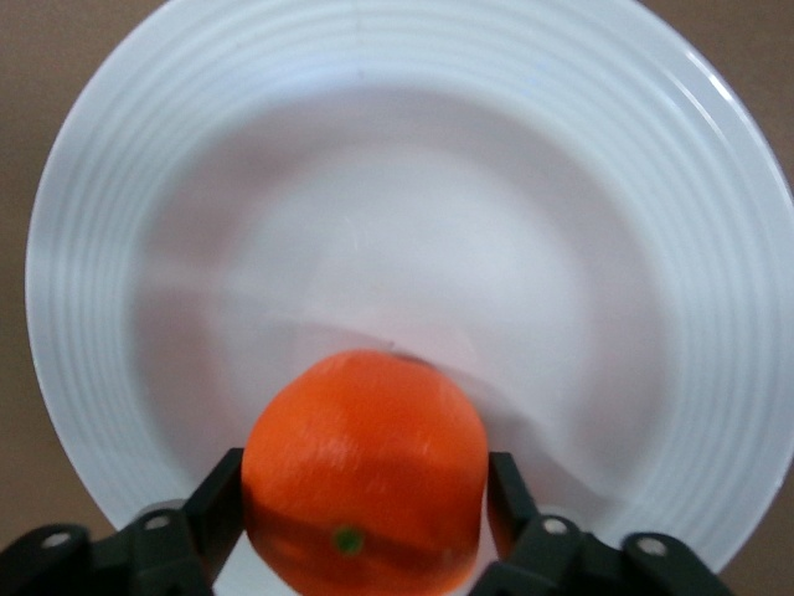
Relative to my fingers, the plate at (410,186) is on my right.
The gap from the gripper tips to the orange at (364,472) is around 4.9 cm.
